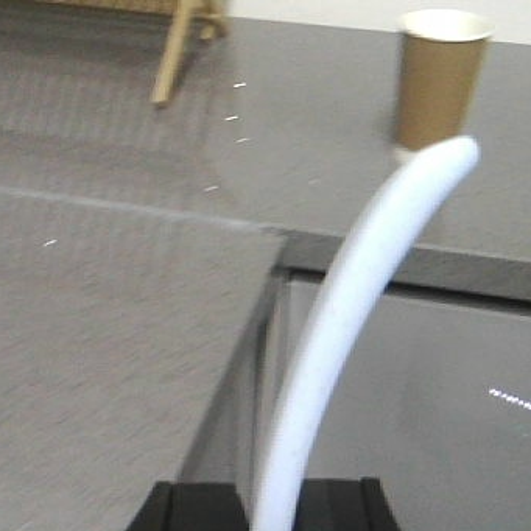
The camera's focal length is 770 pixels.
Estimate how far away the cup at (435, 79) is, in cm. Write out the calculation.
Actual size: about 7.0 cm
Edge pixels: (401, 78), (476, 82)
Size in pixels = sqrt((476 - 401)^2 + (82 - 78)^2) = 75 px
Depth = focal length * actual size / size in pixels = 770 * 7.0 / 75 = 71.9 cm
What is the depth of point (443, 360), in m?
0.752
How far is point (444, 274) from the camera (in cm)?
68.6
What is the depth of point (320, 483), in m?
0.115
